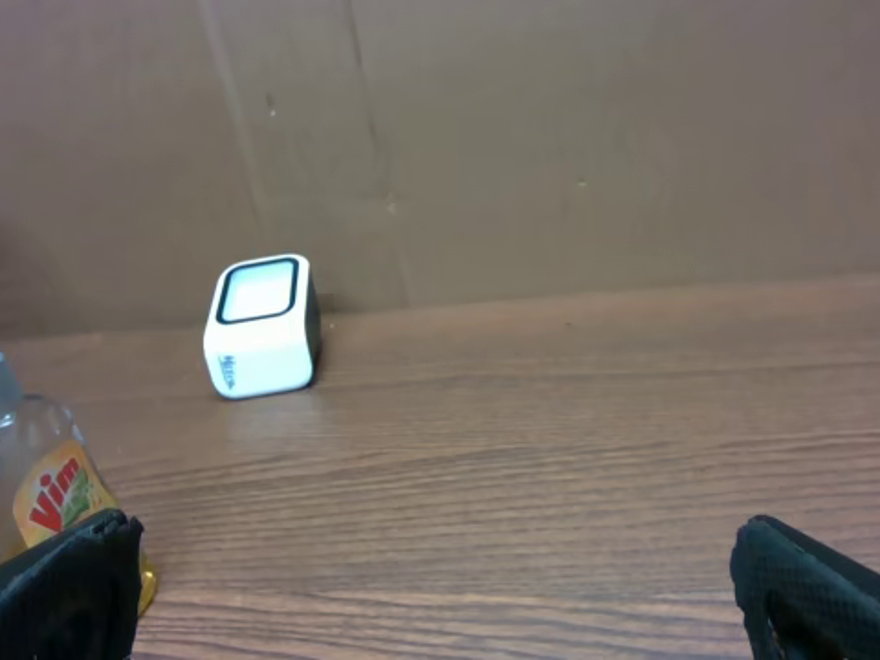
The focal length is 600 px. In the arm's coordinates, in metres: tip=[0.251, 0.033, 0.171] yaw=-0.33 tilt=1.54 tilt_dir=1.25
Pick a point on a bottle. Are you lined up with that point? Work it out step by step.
Bottle: at (19, 475)
Where the gripper would land if it went straight down: below the picture
Gap right in the picture ≈ -0.210 m
Gap up in the picture ≈ 0.138 m
Picture right, in the arm's axes = (cos(yaw), sin(yaw)) = (cos(-0.33), sin(-0.33)) = (0.946, -0.324)
Picture up, in the arm's axes = (-sin(yaw), cos(yaw)) = (0.324, 0.946)
Move = gap right × picture right + gap up × picture up = -0.210 × (0.946, -0.324) + 0.138 × (0.324, 0.946) = (-0.154, 0.199) m
Target = tip + move = (0.251, 0.033) + (-0.154, 0.199) = (0.097, 0.232) m
Distance to move = √((-0.154)² + 0.199²) = 0.252 m
Lined up (within 0.02 m)? 0.252 ≥ 0.02, so no
